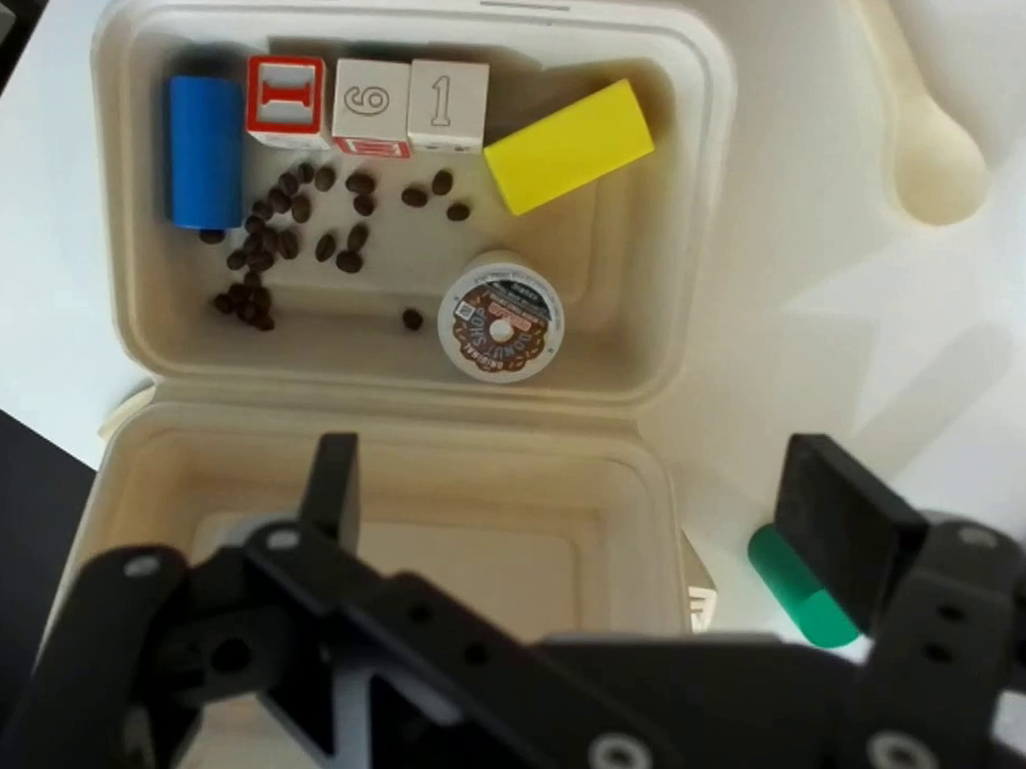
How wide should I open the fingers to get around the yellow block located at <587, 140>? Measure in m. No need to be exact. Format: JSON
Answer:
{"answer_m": 0.03}
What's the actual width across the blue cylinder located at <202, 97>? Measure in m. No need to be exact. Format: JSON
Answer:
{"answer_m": 0.03}
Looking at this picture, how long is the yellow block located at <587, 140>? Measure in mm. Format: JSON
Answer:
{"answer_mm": 61}
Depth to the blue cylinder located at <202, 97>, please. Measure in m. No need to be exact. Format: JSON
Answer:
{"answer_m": 0.32}
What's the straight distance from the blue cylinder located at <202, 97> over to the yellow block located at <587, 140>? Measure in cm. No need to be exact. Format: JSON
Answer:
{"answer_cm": 15}
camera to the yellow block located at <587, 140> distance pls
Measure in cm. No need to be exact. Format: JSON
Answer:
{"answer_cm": 31}
